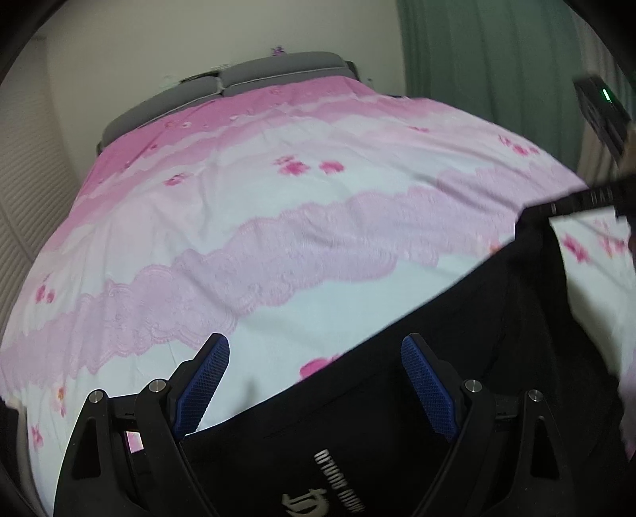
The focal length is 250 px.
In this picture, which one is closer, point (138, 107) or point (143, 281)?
point (143, 281)

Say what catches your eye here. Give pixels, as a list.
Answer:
- waistband [588,198]

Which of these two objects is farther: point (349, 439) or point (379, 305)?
point (379, 305)

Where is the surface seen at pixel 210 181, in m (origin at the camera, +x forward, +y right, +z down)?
(0.377, -0.182, -0.154)

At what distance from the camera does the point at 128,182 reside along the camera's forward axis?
23.47 inches

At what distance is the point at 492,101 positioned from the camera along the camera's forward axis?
971mm

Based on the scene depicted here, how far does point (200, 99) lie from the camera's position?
112.1 centimetres

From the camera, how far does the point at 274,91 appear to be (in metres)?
0.971

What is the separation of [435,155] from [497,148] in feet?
0.675

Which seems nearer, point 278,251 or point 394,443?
point 394,443

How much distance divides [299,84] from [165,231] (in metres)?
1.167

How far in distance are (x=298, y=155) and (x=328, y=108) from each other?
48.2 centimetres

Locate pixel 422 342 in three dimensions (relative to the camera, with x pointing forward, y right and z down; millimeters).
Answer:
(102, 50, 33)

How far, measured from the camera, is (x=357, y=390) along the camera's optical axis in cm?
12.0

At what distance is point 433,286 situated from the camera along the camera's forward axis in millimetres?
181

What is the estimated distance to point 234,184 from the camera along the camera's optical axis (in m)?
0.342

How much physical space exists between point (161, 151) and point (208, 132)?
0.214m

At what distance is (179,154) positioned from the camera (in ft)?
2.012
